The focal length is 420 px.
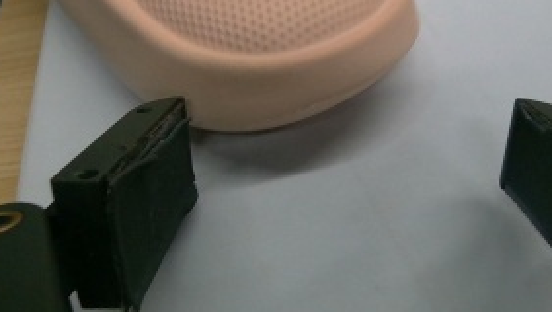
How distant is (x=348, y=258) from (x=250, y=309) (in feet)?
0.089

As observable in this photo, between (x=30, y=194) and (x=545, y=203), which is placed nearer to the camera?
(x=545, y=203)

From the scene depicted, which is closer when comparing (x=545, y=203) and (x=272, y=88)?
(x=545, y=203)

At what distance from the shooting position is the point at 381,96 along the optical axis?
0.441 ft

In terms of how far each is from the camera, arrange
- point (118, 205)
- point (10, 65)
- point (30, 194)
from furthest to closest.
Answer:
point (10, 65) > point (30, 194) > point (118, 205)

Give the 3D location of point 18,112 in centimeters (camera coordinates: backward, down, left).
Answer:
(-16.1, -1.6, 9.1)

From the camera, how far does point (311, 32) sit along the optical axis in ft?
0.367

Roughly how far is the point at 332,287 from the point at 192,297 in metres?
0.035

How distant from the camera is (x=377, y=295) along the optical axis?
0.345 ft

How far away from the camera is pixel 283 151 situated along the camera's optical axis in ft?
0.422

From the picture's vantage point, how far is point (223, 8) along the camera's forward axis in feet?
0.381

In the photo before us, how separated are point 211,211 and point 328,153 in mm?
37

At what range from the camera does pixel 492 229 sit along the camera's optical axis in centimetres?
10.9

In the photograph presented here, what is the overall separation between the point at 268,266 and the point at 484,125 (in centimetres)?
7.7

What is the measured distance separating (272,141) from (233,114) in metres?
0.017

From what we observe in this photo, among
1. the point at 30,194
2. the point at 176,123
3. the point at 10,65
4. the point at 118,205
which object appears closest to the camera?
the point at 118,205

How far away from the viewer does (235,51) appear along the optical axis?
0.112 meters

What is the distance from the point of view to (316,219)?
116mm

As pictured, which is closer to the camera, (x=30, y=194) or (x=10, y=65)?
(x=30, y=194)

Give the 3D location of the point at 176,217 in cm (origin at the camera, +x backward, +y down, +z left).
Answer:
(-9.7, 1.3, 2.2)

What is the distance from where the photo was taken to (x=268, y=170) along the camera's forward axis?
126 mm

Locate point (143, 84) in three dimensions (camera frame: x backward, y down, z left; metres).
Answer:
(-0.129, -0.021, 0.039)

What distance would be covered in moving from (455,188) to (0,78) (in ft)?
0.559
